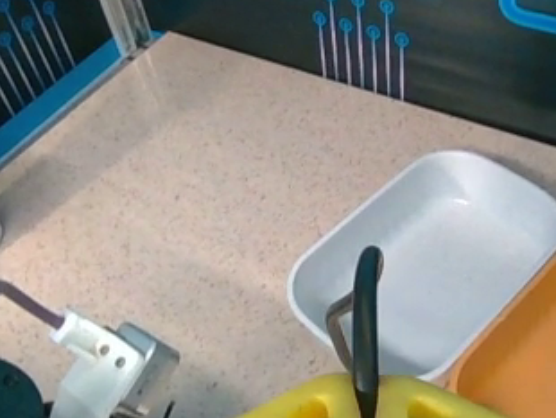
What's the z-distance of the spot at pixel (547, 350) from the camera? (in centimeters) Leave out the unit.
59.1
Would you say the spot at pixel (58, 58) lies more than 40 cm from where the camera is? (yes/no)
Yes.
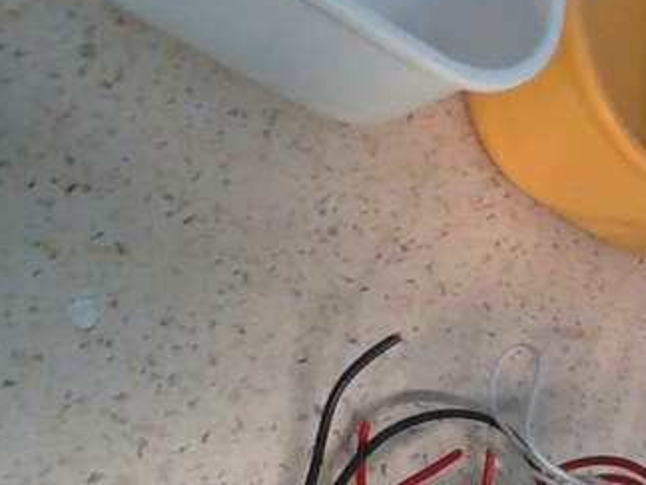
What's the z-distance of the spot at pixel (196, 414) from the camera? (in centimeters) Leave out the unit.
21.1
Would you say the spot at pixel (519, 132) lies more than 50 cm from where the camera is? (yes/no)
No.
